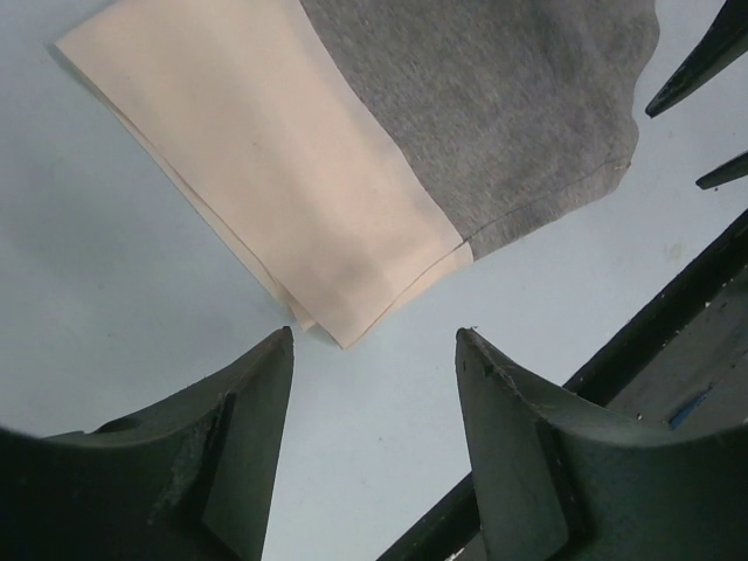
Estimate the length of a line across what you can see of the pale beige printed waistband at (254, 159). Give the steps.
Physical span ≈ 7.6 cm
Endpoints: (198, 208), (345, 82)
Apparent span = √((345 − 198)² + (208 − 82)²) = 194 px
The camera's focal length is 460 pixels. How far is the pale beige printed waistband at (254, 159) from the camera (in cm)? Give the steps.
Distance from the camera = focal length × physical span / apparent span = 460 × 7.6 / 194 = 18.0 cm
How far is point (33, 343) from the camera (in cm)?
15.7
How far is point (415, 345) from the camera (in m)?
0.22
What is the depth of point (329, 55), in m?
0.18
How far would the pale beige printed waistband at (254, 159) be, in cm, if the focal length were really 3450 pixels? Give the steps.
Distance from the camera = focal length × physical span / apparent span = 3450 × 7.6 / 194 = 135.2 cm
